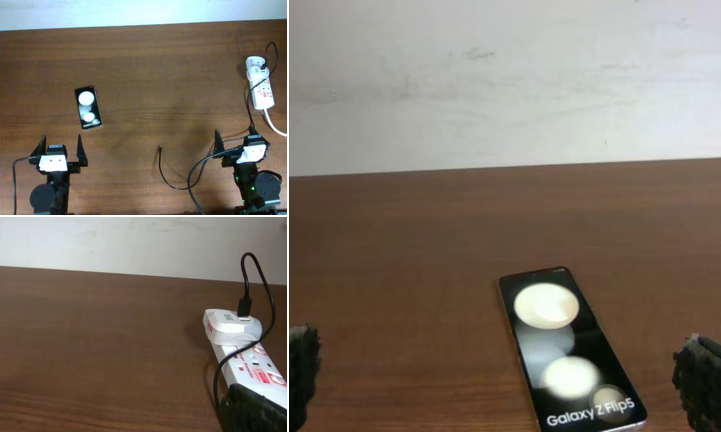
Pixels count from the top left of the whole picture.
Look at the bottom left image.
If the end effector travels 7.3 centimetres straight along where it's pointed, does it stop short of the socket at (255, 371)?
Yes.
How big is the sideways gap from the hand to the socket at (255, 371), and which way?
0.182 metres right.
